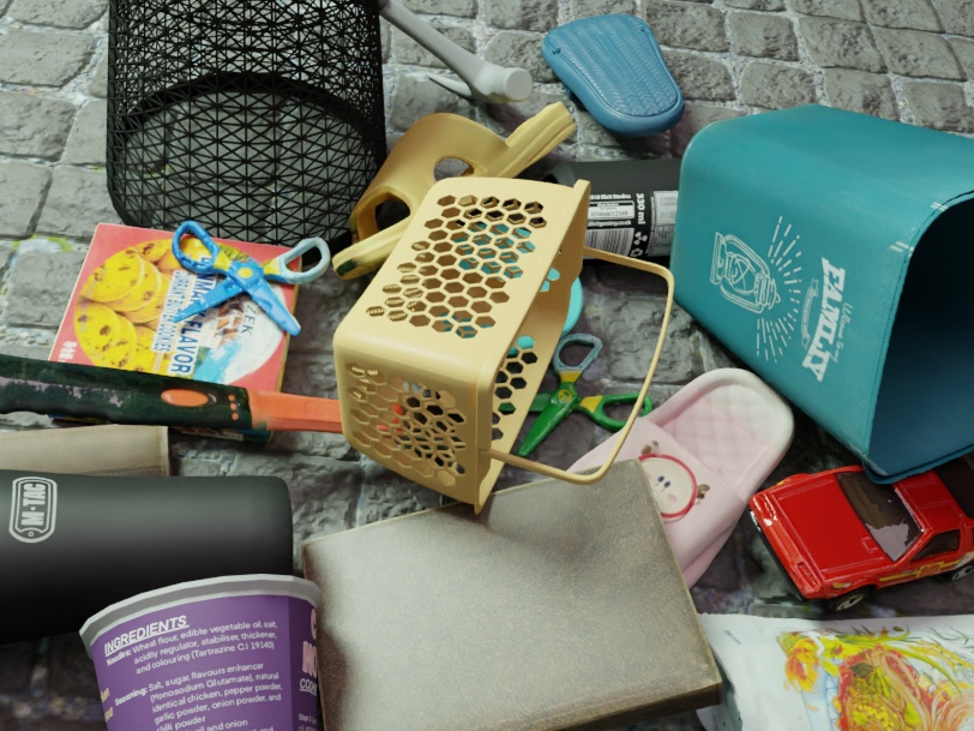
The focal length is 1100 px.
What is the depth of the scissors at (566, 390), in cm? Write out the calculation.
Edges: (579, 332), (525, 457)
Real span across the view ~ 9.6 cm
Apparent span = sqrt((579 - 525)**2 + (457 - 332)**2) = 136 px
Distance = focal length * real span / apparent span = 1100 * 9.6 / 136 = 77.6 cm
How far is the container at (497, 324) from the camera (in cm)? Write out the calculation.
Edges: (331, 343), (662, 343)
Real span across the view ~ 19.7 cm
Apparent span = 662 - 331 = 331 px
Distance = focal length * real span / apparent span = 1100 * 19.7 / 331 = 65.5 cm
